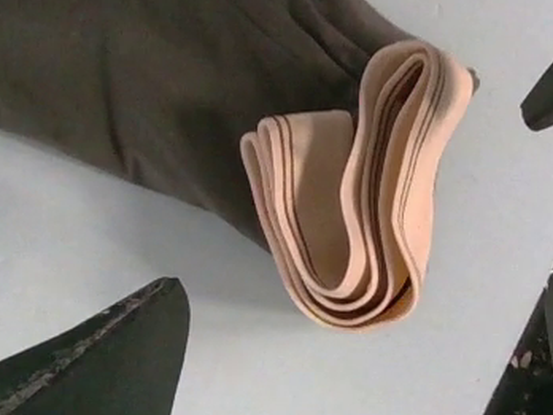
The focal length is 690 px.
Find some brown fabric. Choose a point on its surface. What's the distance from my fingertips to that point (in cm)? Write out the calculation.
Where the fingertips would meet: pixel (362, 295), depth ~ 14.9 cm
Brown fabric: pixel (339, 178), depth ~ 20.4 cm
Ahead = object depth - fingertip depth = 20.4 - 14.9 = 5.5 cm
Right of the fingertips ~ -0.8 cm
Down from the fingertips ~ -2.8 cm
Distance = sqrt(ahead**2 + right**2 + down**2) = sqrt(5.5**2 + (-0.8)**2 + (-2.8)**2) = 6.2 cm
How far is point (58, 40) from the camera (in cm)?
19.2
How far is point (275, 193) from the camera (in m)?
0.194
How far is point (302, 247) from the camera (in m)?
0.196
